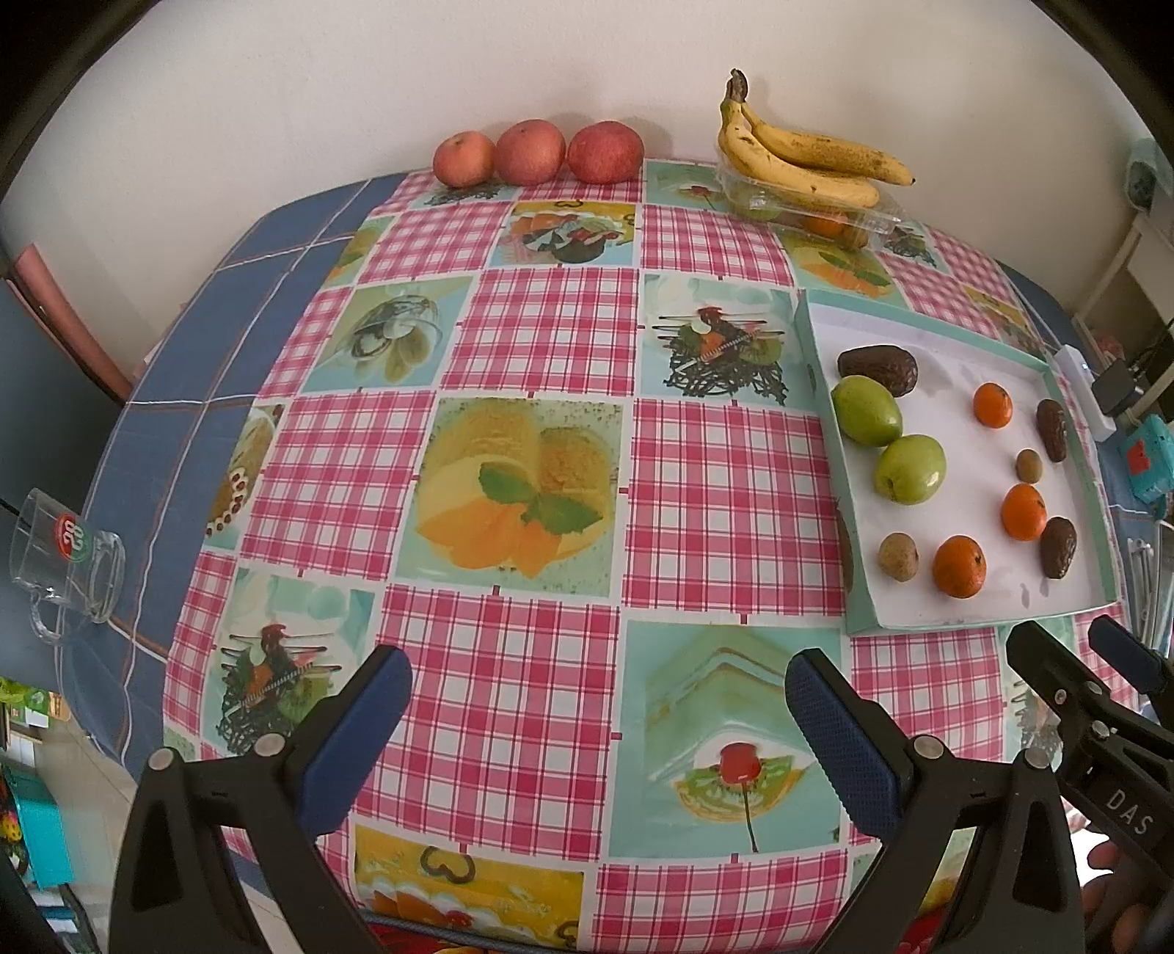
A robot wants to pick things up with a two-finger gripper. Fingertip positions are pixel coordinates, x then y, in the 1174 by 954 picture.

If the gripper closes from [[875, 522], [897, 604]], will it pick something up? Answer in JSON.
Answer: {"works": true}

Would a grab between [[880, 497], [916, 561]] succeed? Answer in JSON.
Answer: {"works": false, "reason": "slips"}

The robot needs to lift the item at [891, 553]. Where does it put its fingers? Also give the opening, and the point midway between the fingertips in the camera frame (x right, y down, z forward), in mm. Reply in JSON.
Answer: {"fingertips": [[870, 525], [905, 601]], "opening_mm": 49, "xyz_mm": [166, 27, 215]}

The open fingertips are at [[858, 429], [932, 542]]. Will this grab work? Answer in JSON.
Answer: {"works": false, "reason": "blocked"}

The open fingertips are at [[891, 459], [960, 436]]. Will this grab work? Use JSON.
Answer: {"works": false, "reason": "finger_hits_object"}

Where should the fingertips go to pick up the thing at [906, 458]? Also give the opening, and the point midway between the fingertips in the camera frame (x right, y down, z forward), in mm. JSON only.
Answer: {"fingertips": [[850, 481], [942, 491]], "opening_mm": 76, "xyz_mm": [186, -18, 229]}

